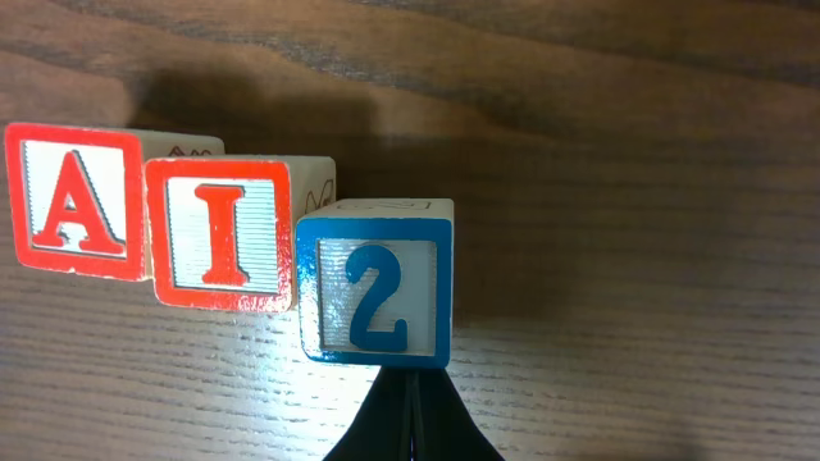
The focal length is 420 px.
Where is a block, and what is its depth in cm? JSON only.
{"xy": [374, 242], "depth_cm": 7.6}
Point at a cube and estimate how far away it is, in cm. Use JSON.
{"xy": [228, 200], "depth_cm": 7.9}
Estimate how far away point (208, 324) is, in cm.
11.9
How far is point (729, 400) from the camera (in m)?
0.104
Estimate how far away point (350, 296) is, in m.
0.079
